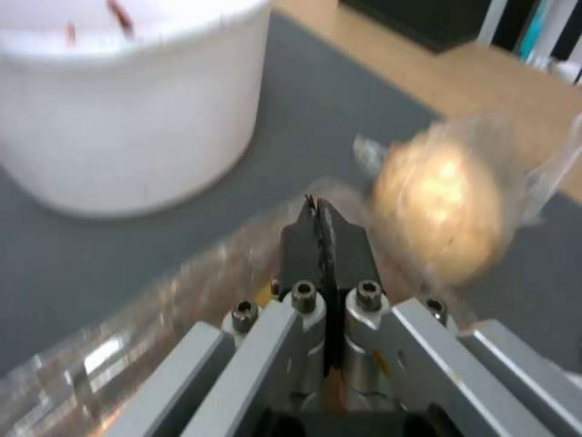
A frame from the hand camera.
[request] Is the point at (x=140, y=165) at a shallower depth than the point at (x=433, y=348)? (yes/no)
[reply] no
[request] Out of the point at (x=33, y=357) and the point at (x=322, y=357), which is closer in?
[reply] the point at (x=322, y=357)
[request] need distance the point at (x=322, y=357) to the point at (x=433, y=348)
[reply] around 36 mm
[request] If I'm looking through this camera, how far away is the point at (x=46, y=403)?
[reply] around 130 mm
[request] How far is the point at (x=140, y=165) located from the point at (x=33, y=357)?
[reply] around 88 mm
[request] So how far away from us is the point at (x=329, y=131) in this picture?
[reply] around 278 mm
